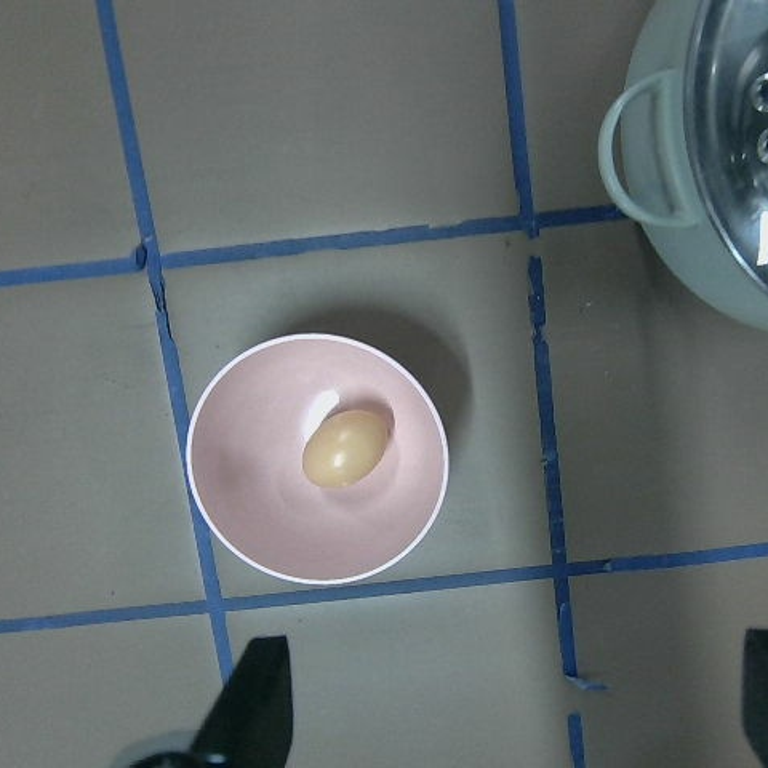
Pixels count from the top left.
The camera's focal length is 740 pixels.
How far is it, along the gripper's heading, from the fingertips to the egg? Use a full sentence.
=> Along where the gripper points, the separation between its tips and the egg is 29.0 cm.
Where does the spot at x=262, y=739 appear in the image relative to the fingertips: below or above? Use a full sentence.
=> The spot at x=262, y=739 appears below the fingertips in the image.
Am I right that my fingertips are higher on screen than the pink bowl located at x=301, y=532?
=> No.
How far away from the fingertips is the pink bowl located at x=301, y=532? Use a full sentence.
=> From the fingertips, the distance to the pink bowl comes to 33.4 cm.
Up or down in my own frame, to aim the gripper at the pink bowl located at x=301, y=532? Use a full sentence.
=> To aim directly at the pink bowl located at x=301, y=532, the end effector must shift, in its own frame, down.
